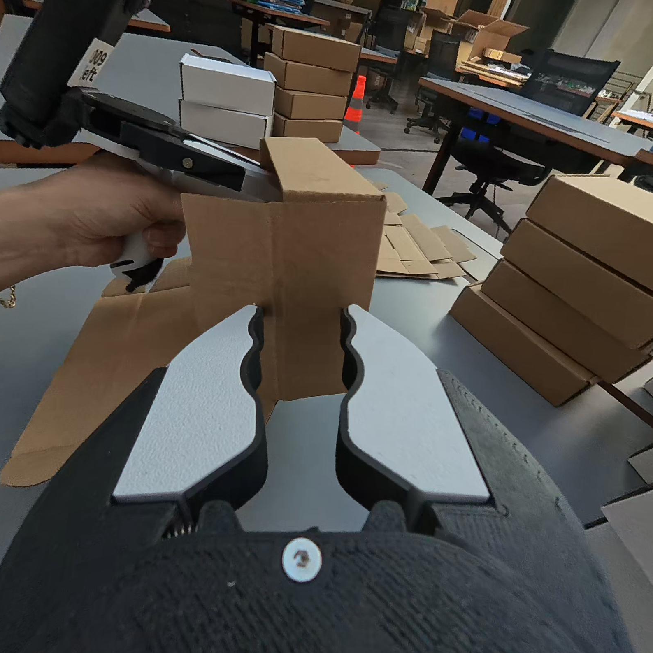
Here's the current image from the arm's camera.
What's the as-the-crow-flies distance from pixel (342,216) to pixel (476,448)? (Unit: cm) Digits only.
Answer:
9.0
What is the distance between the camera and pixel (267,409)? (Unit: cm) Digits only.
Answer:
18.0
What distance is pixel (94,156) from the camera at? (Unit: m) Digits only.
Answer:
0.201
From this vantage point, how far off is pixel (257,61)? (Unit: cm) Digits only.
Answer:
416.2
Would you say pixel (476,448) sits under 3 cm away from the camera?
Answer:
Nope
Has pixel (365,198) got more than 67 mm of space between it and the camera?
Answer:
Yep
